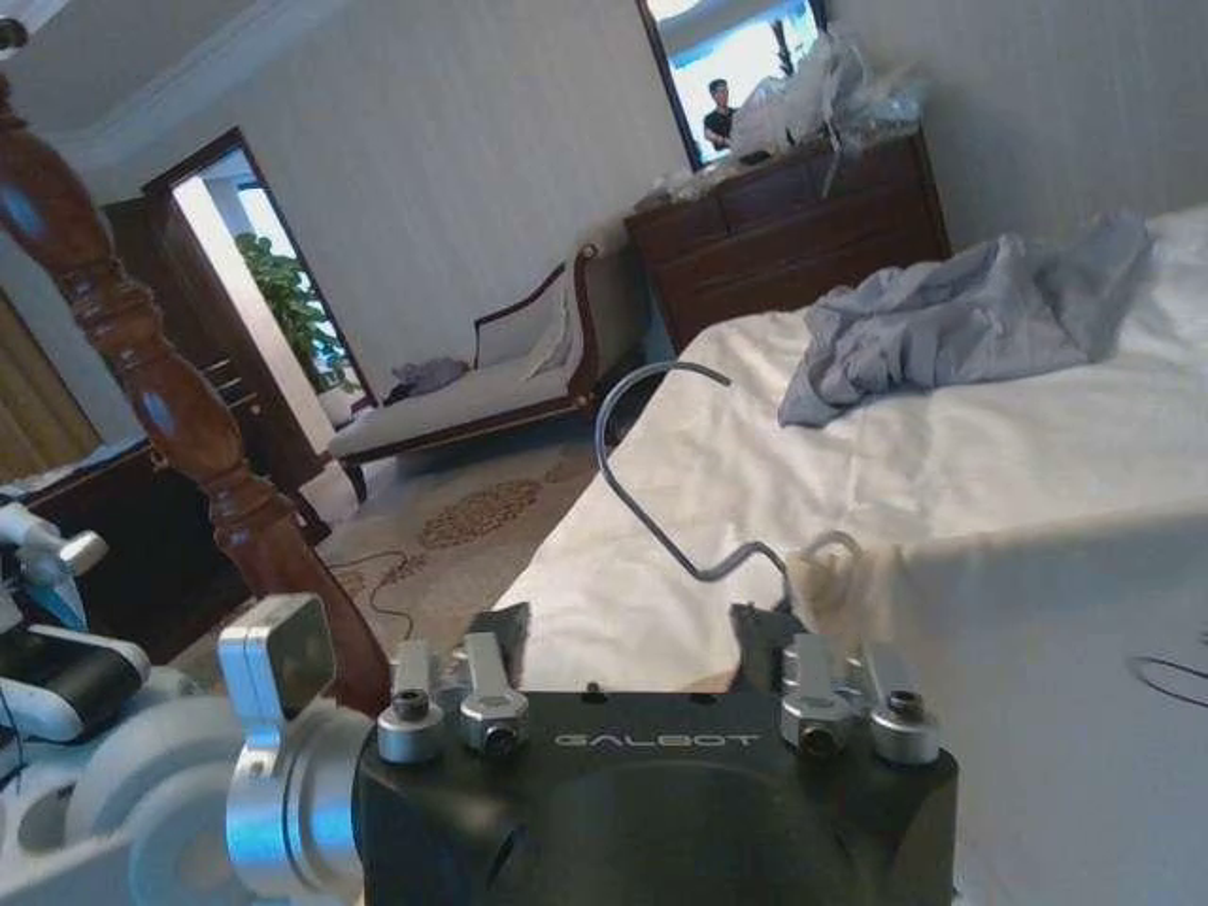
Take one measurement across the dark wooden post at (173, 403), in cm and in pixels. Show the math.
True size ≈ 8.0 cm
Edge pixels: (142, 425), (206, 381)
Size in pixels = √((206 - 142)² + (425 - 381)²) = 78 px
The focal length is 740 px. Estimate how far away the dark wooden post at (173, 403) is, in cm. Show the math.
Distance from the camera = focal length · true size / size in pixels = 740 · 8.0 / 78 = 75.9 cm
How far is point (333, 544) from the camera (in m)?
3.51
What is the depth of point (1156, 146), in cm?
277.3
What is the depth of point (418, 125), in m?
3.74
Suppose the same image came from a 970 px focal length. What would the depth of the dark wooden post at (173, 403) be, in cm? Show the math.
Distance from the camera = focal length · true size / size in pixels = 970 · 8.0 / 78 = 99.5 cm
